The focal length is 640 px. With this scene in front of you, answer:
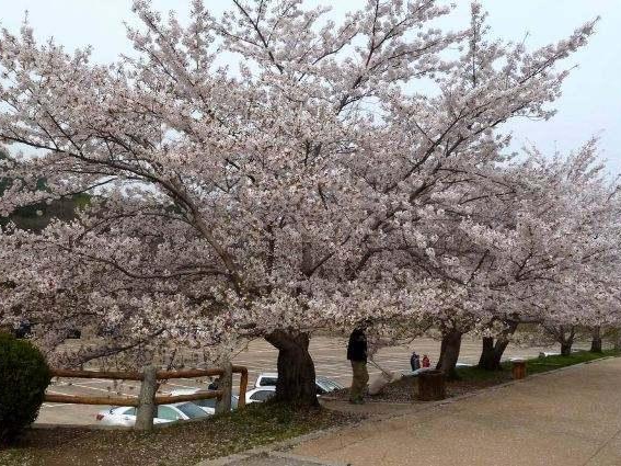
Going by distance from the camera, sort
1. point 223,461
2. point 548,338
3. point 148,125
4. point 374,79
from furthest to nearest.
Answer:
point 548,338 > point 374,79 > point 148,125 > point 223,461

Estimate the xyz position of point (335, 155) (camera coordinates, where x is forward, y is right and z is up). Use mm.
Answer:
(9522, 376, 1164)

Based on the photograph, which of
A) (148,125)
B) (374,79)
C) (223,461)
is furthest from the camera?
(374,79)

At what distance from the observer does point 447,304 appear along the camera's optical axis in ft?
26.4

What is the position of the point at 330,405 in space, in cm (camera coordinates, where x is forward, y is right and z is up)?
(1115, 35, -302)

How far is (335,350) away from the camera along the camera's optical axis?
155 feet

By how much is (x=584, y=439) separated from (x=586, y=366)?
15.4 metres

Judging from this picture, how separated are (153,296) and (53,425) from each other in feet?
7.90

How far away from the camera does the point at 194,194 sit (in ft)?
31.5

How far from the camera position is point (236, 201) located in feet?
30.6

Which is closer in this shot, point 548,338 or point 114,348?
point 114,348

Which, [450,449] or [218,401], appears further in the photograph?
[218,401]

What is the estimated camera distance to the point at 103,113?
7.79 metres

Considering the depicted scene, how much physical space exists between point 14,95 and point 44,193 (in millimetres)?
1707

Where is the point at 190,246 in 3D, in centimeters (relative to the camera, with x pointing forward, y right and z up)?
(973, -185, -20)

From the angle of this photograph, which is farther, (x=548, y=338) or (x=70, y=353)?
(x=548, y=338)

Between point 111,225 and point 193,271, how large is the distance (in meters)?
1.73

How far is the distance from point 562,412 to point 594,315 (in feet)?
6.76

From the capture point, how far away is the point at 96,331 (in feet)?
30.6

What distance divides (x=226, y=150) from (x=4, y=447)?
176 inches

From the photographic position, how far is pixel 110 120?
7.90m

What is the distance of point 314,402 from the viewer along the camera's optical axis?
9799 millimetres

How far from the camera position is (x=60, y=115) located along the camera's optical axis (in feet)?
25.6
